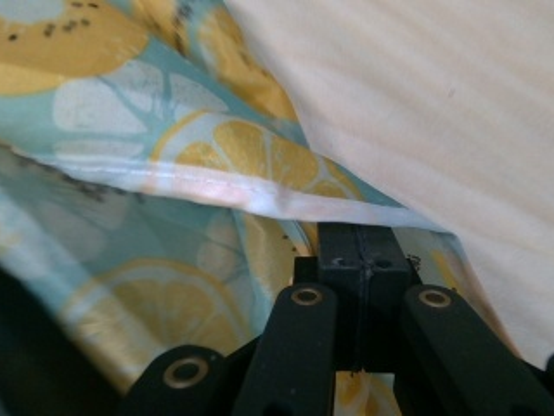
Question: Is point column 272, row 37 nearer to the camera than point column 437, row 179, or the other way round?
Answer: point column 437, row 179

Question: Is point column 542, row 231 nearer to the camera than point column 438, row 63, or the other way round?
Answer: point column 542, row 231

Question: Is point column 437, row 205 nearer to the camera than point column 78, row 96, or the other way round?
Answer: point column 78, row 96

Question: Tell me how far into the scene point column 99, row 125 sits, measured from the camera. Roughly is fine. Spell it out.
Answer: nine centimetres

